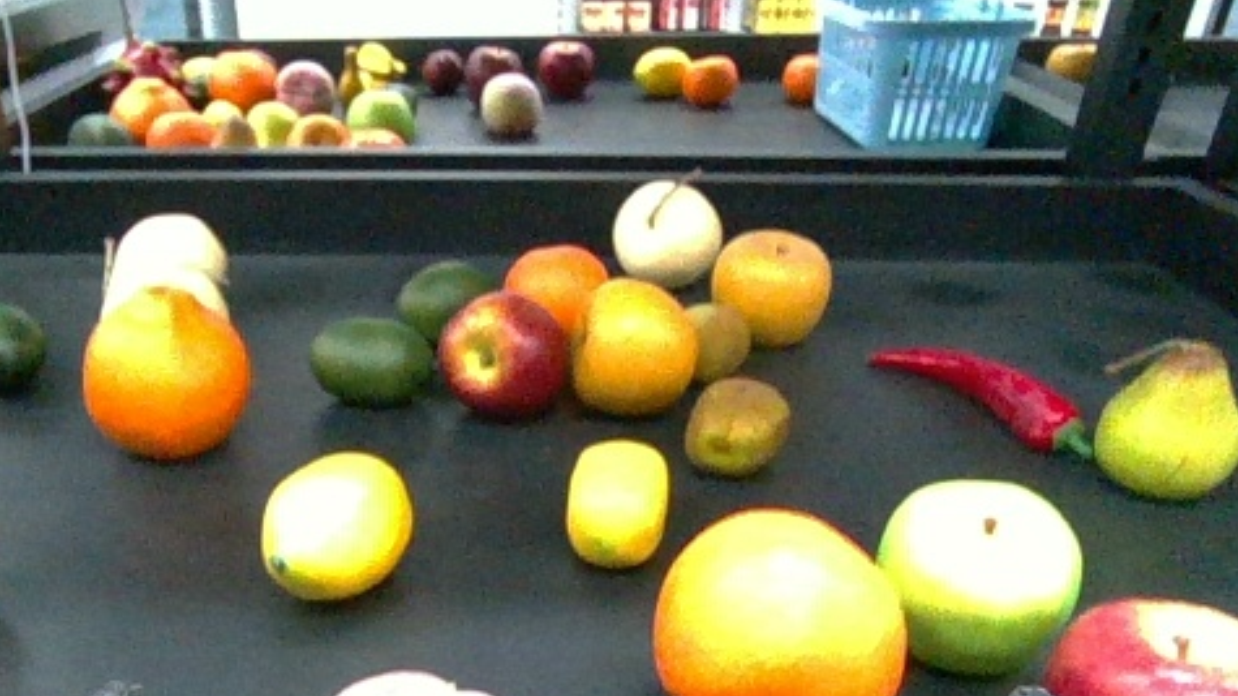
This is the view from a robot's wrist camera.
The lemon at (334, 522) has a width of 3 inches.
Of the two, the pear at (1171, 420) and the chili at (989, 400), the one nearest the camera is the pear.
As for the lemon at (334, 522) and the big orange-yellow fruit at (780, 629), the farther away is the lemon.
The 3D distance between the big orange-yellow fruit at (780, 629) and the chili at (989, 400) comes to 16 inches.
